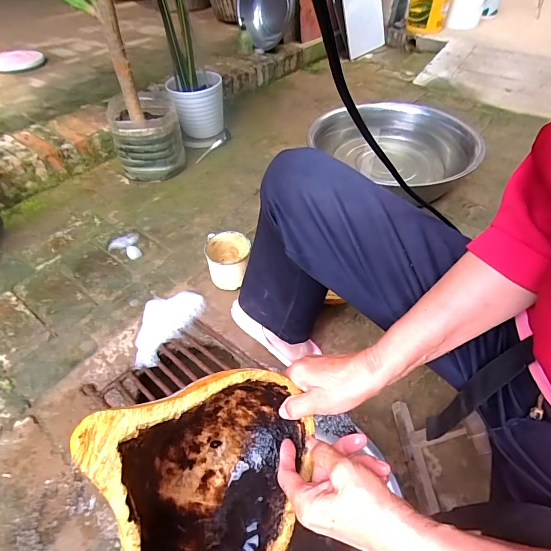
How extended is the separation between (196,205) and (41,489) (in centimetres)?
79.3

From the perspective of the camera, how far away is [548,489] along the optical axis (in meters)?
0.29

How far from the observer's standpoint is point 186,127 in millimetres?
1283

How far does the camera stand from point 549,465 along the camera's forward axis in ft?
0.98

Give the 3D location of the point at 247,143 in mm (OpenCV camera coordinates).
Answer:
(-109, -511, 1338)

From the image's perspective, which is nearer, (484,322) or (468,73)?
(484,322)

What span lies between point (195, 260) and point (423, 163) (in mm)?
780

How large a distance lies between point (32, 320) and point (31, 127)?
78.3 centimetres

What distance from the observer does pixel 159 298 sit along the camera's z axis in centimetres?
87.0

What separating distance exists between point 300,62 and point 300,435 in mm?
1912

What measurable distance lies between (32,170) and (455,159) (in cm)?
133.0

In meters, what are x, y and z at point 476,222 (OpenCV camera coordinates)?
(0.596, -0.157, 1.024)

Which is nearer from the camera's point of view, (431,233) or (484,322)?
(484,322)

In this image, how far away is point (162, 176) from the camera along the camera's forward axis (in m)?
1.18

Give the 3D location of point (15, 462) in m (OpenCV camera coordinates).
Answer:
(-0.469, 0.337, 0.630)

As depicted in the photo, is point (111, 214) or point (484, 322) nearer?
point (484, 322)

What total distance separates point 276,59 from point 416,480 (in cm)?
181.3

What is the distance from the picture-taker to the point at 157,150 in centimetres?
110.7

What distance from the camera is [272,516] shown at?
365 millimetres

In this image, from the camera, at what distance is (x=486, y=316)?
327mm

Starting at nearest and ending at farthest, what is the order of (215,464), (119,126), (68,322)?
(215,464)
(68,322)
(119,126)

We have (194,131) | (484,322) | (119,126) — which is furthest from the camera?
(194,131)

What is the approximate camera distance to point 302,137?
1.43m
